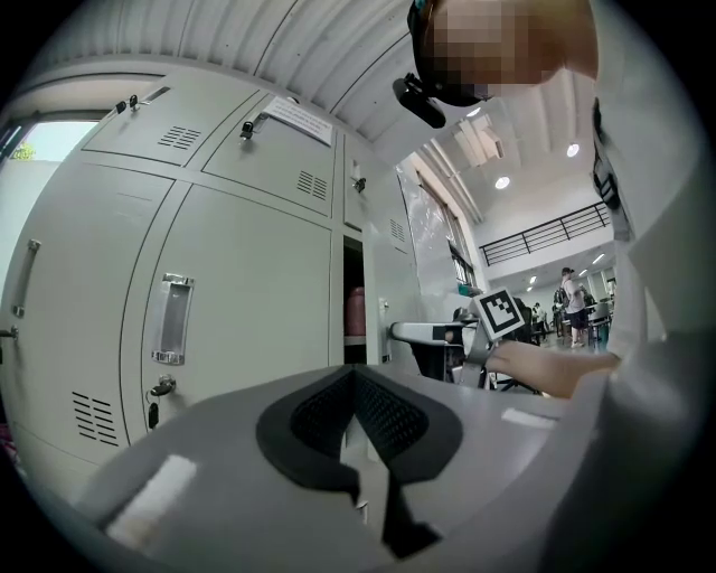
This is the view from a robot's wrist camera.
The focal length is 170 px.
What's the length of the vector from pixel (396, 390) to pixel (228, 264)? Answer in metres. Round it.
0.24 m.
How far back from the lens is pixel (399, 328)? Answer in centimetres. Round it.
24 cm.
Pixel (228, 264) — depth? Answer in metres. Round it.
0.20 m.
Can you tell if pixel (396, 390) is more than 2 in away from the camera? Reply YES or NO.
YES.
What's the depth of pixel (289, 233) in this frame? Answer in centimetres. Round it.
27 cm.
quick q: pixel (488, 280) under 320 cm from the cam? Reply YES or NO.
NO.
